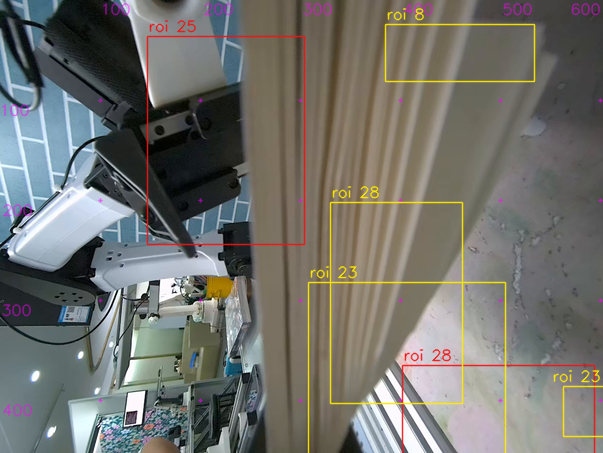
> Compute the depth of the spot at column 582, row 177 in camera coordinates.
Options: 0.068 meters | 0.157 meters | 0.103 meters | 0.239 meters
0.157 meters
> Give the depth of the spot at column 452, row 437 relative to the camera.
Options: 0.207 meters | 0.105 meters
0.207 meters
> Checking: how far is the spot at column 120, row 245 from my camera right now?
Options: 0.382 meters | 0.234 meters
0.382 meters
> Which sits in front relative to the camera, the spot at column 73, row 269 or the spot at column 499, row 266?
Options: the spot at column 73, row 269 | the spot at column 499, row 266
the spot at column 499, row 266
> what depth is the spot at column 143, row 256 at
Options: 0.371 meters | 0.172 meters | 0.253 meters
0.371 meters
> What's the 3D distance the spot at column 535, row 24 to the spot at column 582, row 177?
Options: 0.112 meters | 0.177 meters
0.112 meters
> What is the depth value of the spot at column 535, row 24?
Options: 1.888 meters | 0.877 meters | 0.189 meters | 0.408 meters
0.189 meters
